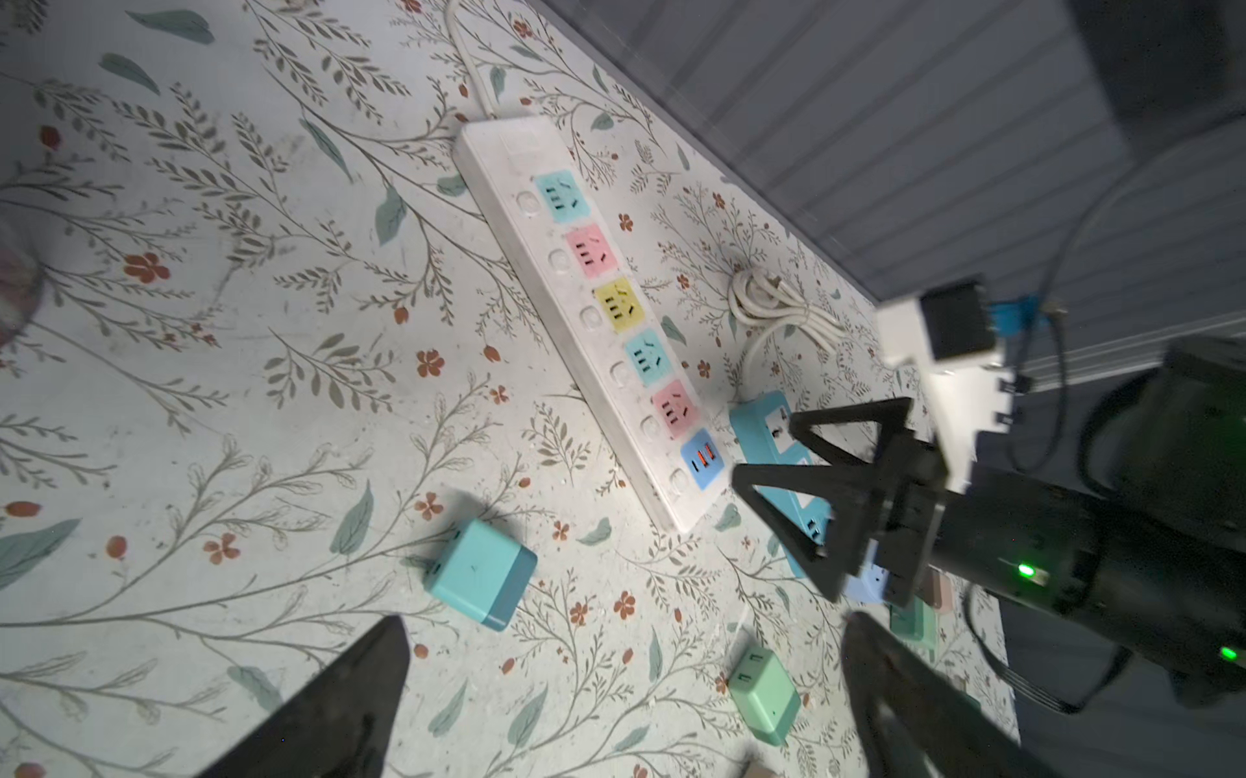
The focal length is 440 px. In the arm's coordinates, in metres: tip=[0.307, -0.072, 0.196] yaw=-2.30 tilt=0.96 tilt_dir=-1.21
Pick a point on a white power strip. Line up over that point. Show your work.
White power strip: pixel (551, 228)
Where the gripper would land: (441, 595)
Error right in the image ≈ 0.044 m
Error up in the image ≈ 0.223 m
Image right, in the arm's axes = (cos(yaw), sin(yaw)) = (cos(-2.30), sin(-2.30)) = (-0.666, -0.746)
Image up, in the arm's axes = (-sin(yaw), cos(yaw)) = (0.746, -0.666)
Move = error right × image right + error up × image up = 0.044 × (-0.666, -0.746) + 0.223 × (0.746, -0.666) = (0.137, -0.181) m
Goal = tip + move = (0.307, -0.072) + (0.137, -0.181) = (0.444, -0.253) m
Distance to move = √(0.137² + (-0.181)²) = 0.227 m
Lined up already (within 0.02 m)? 0.227 ≥ 0.02, so no
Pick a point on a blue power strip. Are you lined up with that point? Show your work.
Blue power strip: pixel (759, 419)
Where the gripper would land: (441, 595)
Error right in the image ≈ 0.248 m
Error up in the image ≈ 0.122 m
Image right, in the arm's axes = (cos(yaw), sin(yaw)) = (cos(-2.30), sin(-2.30)) = (-0.666, -0.746)
Image up, in the arm's axes = (-sin(yaw), cos(yaw)) = (0.746, -0.666)
Move = error right × image right + error up × image up = 0.248 × (-0.666, -0.746) + 0.122 × (0.746, -0.666) = (-0.074, -0.266) m
Goal = tip + move = (0.307, -0.072) + (-0.074, -0.266) = (0.233, -0.338) m
Distance to move = √((-0.074)² + (-0.266)²) = 0.276 m
Lined up (within 0.02 m)? 0.276 ≥ 0.02, so no
